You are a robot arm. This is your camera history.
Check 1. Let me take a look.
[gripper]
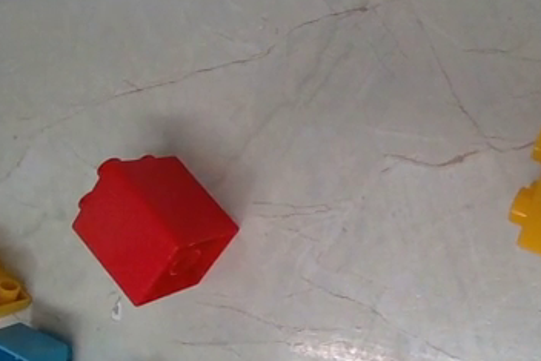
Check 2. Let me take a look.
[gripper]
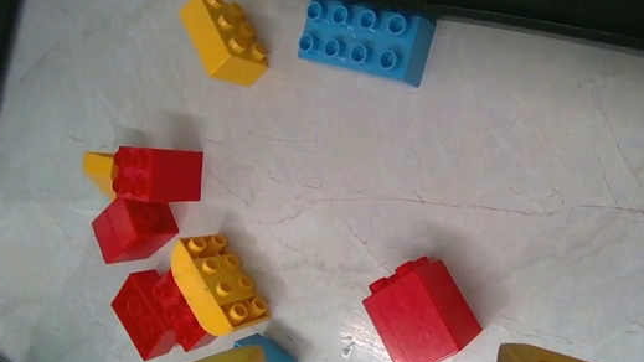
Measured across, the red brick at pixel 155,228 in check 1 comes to 5.2 cm.
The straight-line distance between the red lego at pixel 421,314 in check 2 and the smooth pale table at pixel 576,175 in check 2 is 8.8 cm.
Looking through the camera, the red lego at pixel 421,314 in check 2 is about 20.6 cm away.
